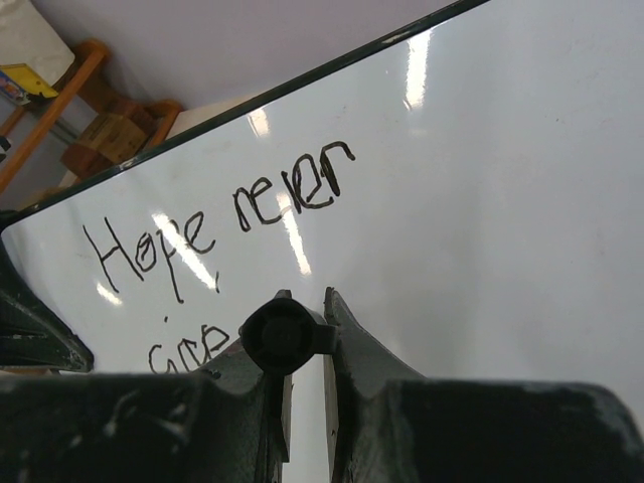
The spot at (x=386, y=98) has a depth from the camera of 19.5 cm.
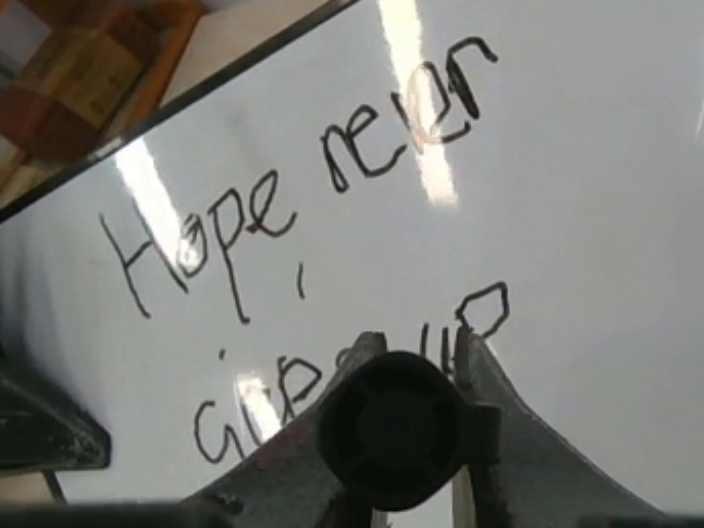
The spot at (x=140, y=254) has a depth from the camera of 33.9 cm.
